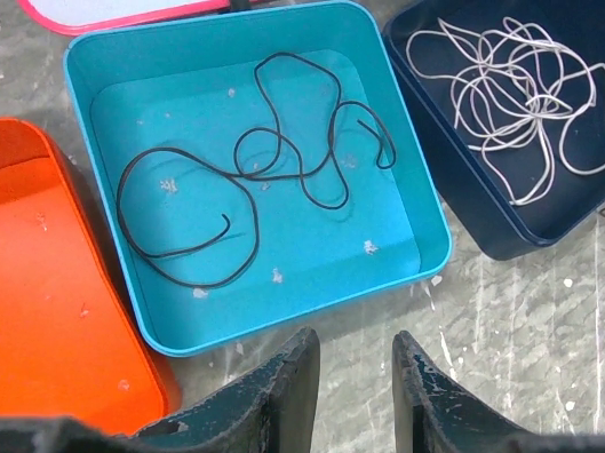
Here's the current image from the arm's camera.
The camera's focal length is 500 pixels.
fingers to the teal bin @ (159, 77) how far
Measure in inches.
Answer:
11
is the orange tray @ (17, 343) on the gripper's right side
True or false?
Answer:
false
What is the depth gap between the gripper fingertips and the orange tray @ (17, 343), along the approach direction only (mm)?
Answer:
66
